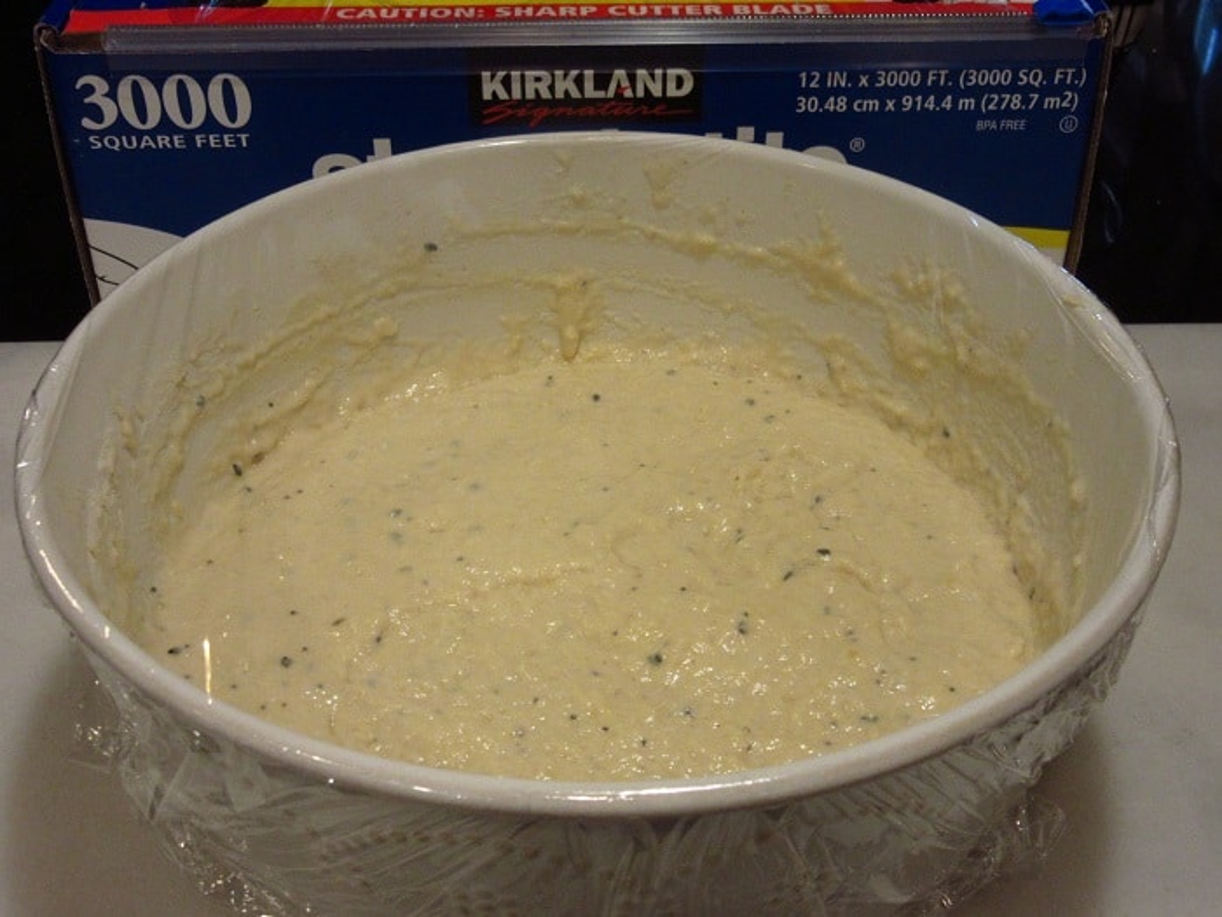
the bowl rim @ (608, 795) z distance from camera: 15.6 inches.
point (718, 526) distance to camera: 22.5 inches.
range to point (748, 561): 21.9 inches.
depth at point (466, 84): 23.0 inches.
